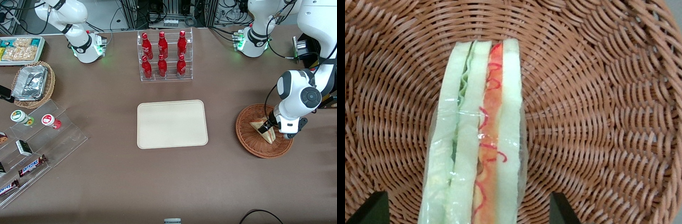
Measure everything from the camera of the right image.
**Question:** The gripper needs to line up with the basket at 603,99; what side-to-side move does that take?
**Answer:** About 10.2 cm to the right, I think.

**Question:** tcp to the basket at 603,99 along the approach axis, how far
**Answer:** 6.4 cm from the fingertips.

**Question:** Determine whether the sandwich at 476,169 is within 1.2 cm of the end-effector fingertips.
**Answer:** Nope

